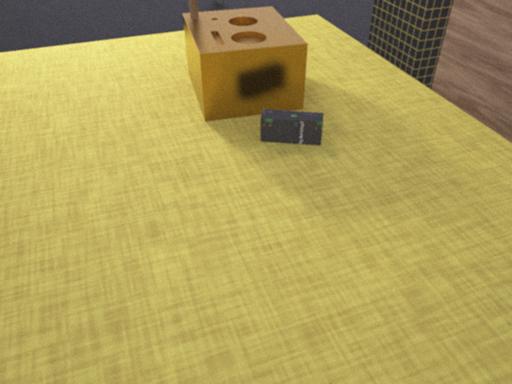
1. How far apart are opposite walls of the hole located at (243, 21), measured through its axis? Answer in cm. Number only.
3.4
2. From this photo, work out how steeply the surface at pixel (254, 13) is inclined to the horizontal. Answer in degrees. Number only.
1
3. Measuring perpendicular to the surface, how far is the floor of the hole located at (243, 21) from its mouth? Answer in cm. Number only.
0.9
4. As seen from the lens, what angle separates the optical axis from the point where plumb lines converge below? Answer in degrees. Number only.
52
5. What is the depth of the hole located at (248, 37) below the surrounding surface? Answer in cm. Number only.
0.5
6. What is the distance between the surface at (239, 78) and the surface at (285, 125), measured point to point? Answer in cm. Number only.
7.4
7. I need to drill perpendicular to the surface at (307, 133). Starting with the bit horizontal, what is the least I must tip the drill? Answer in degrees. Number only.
0
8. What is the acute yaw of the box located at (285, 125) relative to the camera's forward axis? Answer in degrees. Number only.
83
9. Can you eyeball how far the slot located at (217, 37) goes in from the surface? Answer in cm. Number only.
0.4
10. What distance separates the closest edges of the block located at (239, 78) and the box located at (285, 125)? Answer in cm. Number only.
3.8
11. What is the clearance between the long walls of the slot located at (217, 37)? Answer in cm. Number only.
0.8
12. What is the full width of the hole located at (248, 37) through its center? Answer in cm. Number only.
3.8
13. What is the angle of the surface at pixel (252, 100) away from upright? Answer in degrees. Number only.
0
